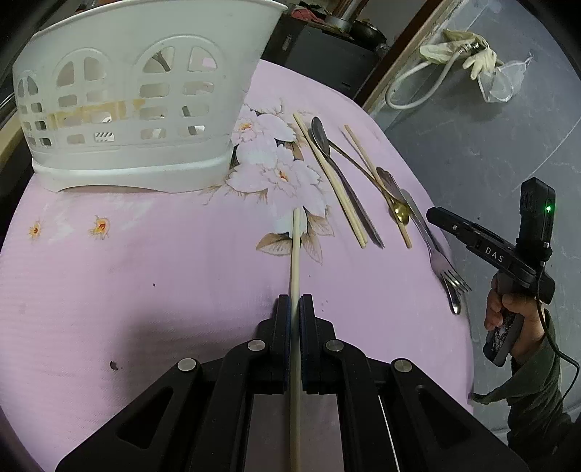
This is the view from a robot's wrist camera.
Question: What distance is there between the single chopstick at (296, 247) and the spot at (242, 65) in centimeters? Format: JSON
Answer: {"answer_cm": 11.8}

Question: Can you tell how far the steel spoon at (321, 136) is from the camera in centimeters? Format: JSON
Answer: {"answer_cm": 23.6}

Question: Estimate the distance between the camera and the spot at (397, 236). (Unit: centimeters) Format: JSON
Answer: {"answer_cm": 21.5}

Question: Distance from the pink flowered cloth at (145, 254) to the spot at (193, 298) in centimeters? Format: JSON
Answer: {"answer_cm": 3.9}

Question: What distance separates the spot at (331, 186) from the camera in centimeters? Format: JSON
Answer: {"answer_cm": 21.0}

